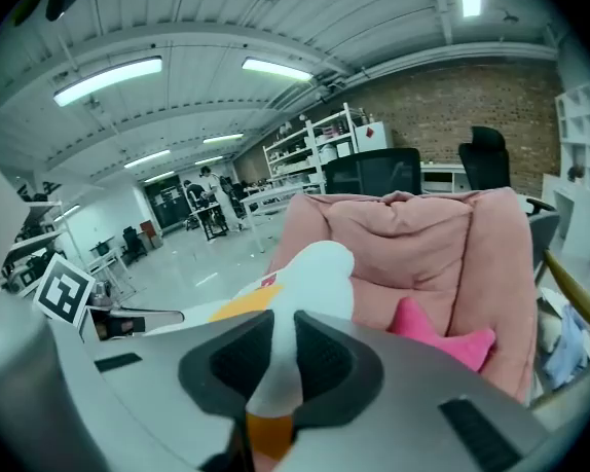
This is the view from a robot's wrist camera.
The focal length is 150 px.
Prompt: the depth at the point at (218, 171)? Tell me briefly.
Response: Approximately 5.54 meters.

Prompt: which is nearer, the point at (425, 313) or the point at (289, 162)
Answer in a sentence.
Response: The closer one is the point at (425, 313).

Prompt: Is the point at (400, 203) less than 0.61 meters away from where the picture was taken? Write 1 for yes and 0 for no.
Response: 1

Prompt: Given the point at (255, 202) and the point at (337, 122), return the one closer to the camera. Answer in a sentence.
Response: That's the point at (255, 202).

Prompt: Work out how far the point at (428, 273) is from the camera's viewpoint. Tell me briefly.
Response: 0.30 meters.

